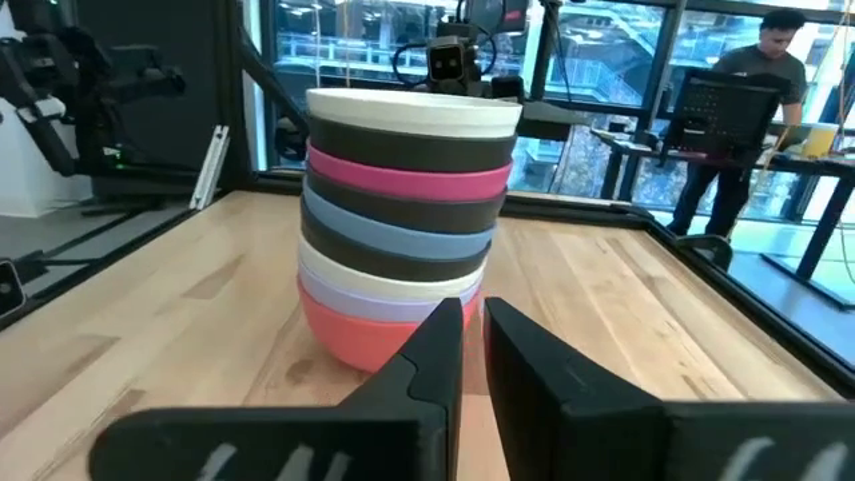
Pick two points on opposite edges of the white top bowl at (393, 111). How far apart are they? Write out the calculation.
True size ≈ 13.0 cm
Edge pixels: (309, 103), (517, 122)
Apparent size = √((517 − 309)² + (122 − 103)²) = 209 px
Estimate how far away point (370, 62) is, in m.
3.469
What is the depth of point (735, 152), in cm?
225.2
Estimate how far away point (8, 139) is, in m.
2.408
